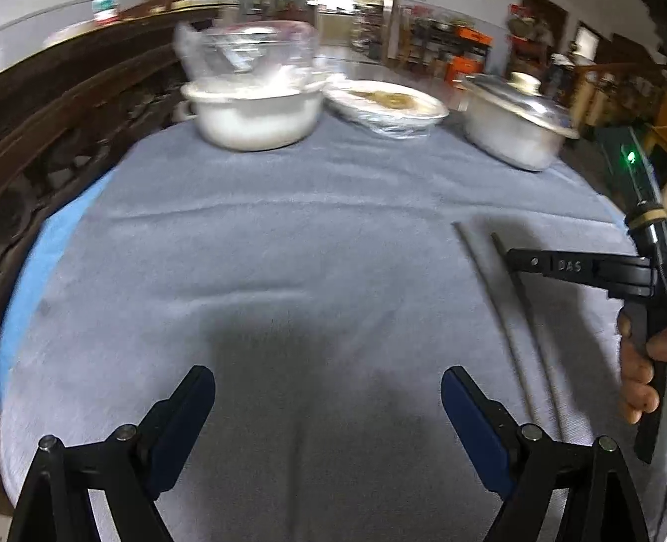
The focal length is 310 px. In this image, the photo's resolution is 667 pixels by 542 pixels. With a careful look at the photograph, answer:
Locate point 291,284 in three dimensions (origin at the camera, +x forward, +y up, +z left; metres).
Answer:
(0.219, -0.010, 0.031)

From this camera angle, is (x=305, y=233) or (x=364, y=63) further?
(x=364, y=63)

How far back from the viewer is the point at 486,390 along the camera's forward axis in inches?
6.84

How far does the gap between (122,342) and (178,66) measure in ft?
1.90

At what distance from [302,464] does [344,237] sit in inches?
6.98

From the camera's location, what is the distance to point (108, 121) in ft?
1.02

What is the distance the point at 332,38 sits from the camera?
11.928ft

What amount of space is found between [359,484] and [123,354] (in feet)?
0.56

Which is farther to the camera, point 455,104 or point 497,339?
point 455,104

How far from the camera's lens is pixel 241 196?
0.928 feet

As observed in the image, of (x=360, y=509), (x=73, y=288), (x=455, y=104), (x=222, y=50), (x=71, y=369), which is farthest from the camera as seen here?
(x=455, y=104)

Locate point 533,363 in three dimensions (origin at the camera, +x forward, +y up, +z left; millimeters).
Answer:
(187, -68, -152)

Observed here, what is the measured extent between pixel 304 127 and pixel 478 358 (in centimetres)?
32.2

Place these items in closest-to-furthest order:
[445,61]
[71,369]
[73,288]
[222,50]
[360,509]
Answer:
[360,509], [71,369], [73,288], [222,50], [445,61]

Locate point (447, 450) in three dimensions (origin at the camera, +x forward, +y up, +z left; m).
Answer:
(0.148, -0.104, -0.068)

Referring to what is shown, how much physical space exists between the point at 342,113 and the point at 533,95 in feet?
1.02

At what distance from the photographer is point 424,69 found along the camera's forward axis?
336.1cm

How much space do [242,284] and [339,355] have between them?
8.7 centimetres

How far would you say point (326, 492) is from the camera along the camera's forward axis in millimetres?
130

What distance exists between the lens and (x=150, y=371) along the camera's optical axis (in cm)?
16.3

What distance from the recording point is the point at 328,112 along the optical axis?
1.483 feet

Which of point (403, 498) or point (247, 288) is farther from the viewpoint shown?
point (247, 288)

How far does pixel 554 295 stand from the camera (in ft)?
0.77
